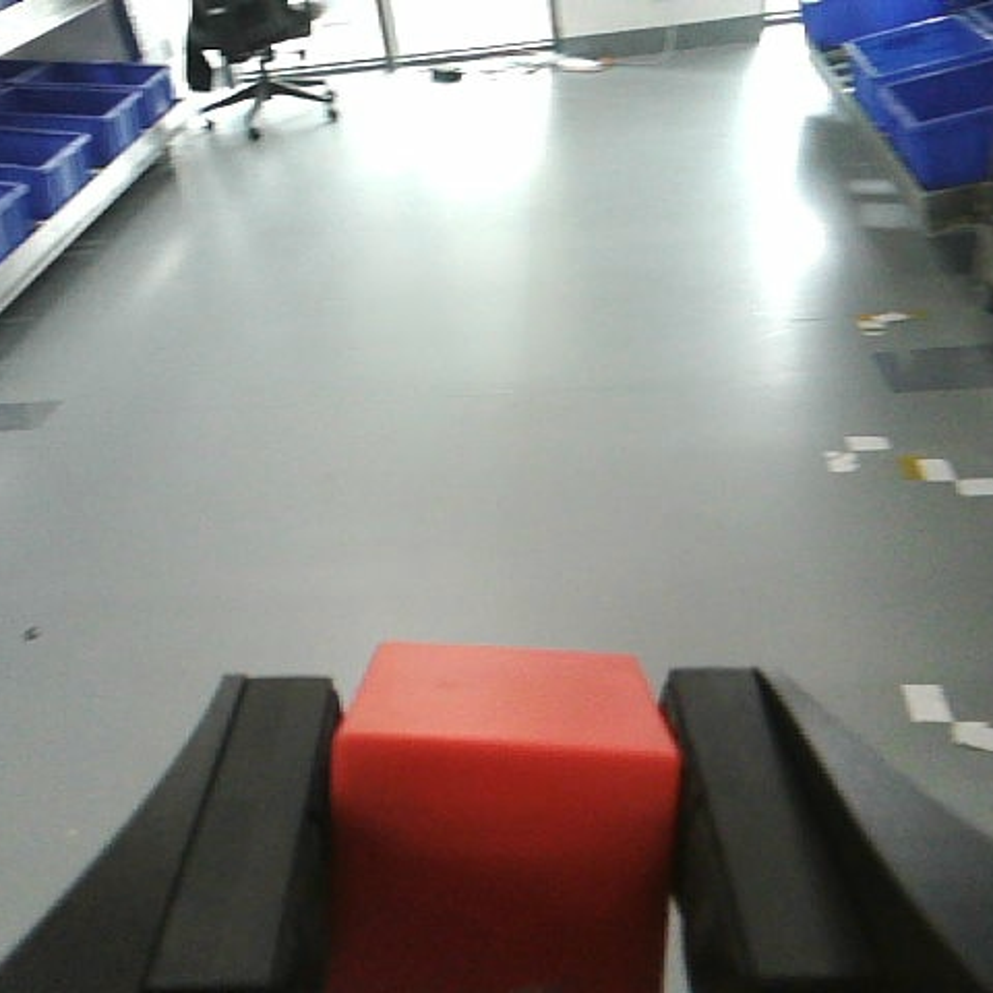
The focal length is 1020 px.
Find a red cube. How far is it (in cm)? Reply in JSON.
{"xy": [507, 776], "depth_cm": 9.9}
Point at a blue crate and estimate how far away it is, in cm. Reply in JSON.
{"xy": [44, 160], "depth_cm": 314.4}
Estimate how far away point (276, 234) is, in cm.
324.4
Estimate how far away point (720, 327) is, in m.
2.341
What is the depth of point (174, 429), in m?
2.275
